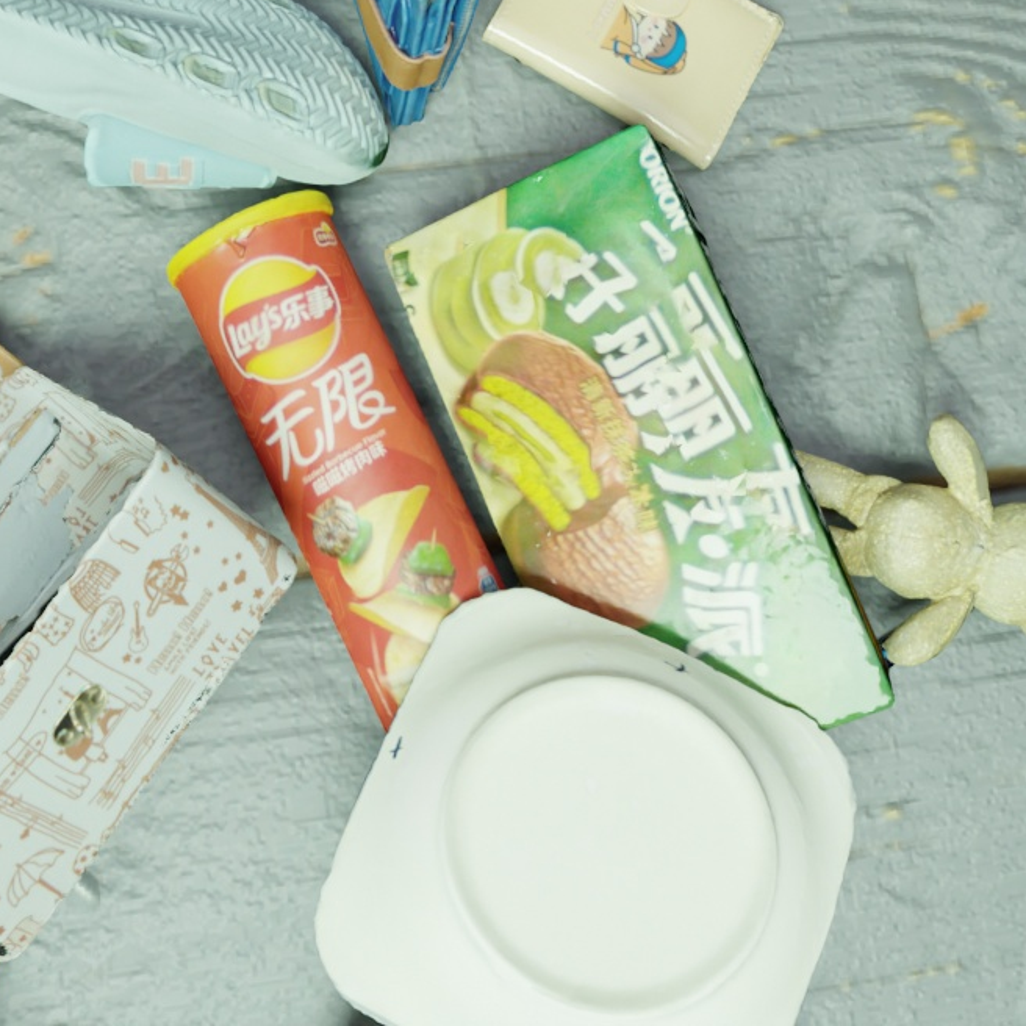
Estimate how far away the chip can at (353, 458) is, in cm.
56.9
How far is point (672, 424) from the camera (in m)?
0.535
